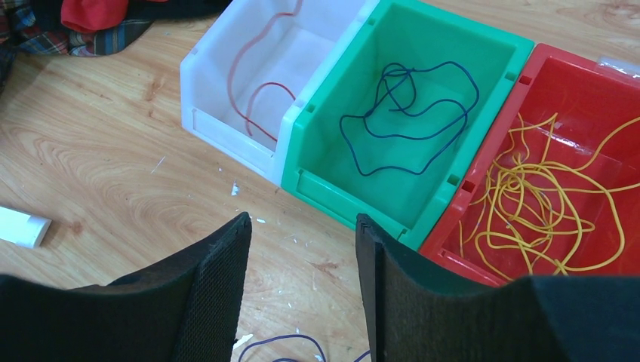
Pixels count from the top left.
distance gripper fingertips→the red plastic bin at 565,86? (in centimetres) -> 22.5
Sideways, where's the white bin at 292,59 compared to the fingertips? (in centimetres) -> 2.2 to the left
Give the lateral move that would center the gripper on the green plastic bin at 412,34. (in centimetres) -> 8.7 to the right
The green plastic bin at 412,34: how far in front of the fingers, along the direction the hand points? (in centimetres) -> 19.2
